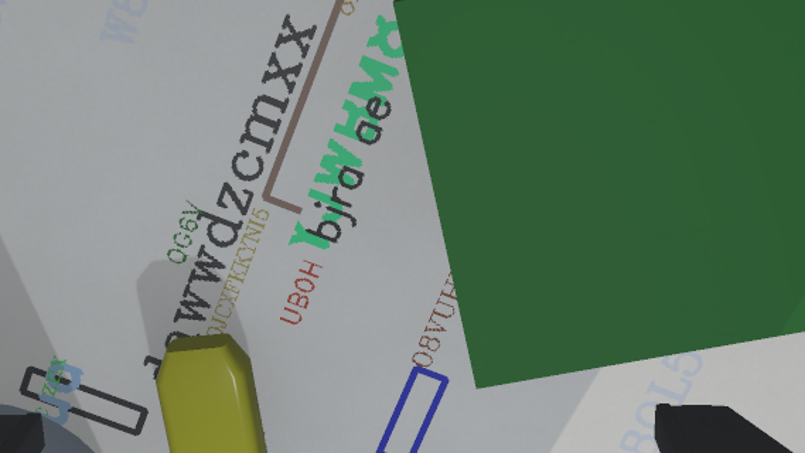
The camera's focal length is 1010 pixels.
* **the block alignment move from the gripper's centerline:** 5.1 cm right and 3.1 cm up
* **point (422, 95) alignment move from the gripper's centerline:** 0.9 cm right and 3.4 cm up
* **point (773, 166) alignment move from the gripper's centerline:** 5.7 cm right and 2.4 cm up
